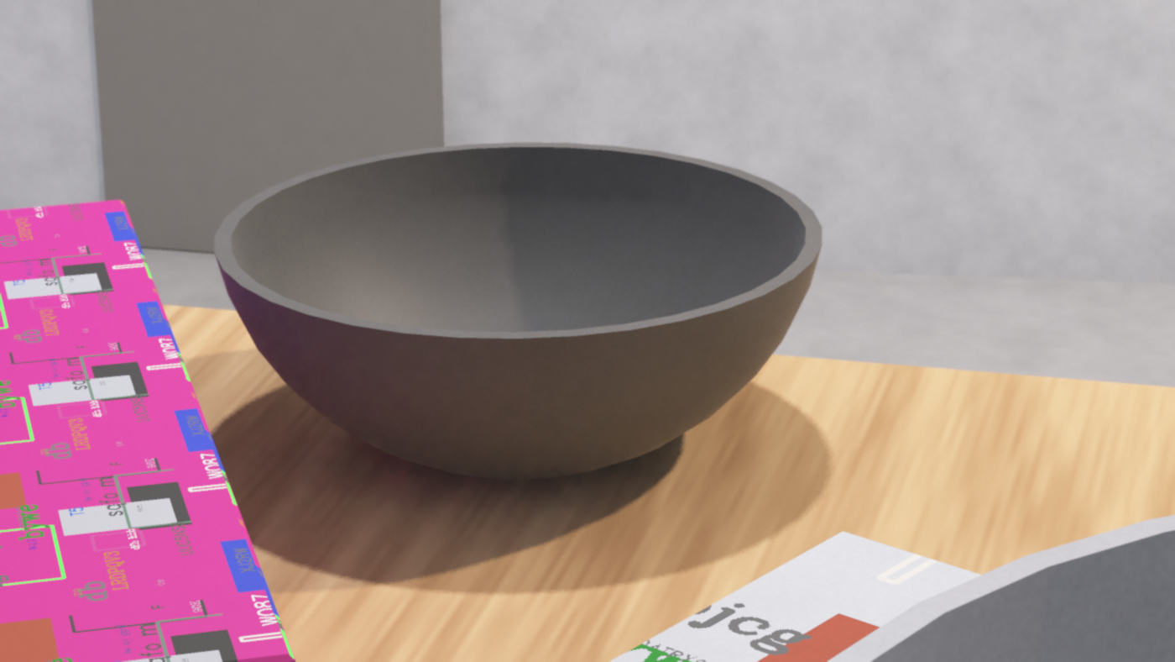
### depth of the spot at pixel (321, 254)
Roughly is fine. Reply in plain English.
Depth: 23 inches.

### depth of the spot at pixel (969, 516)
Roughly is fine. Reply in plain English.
Depth: 21 inches.

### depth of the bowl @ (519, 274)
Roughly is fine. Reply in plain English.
Depth: 23 inches.

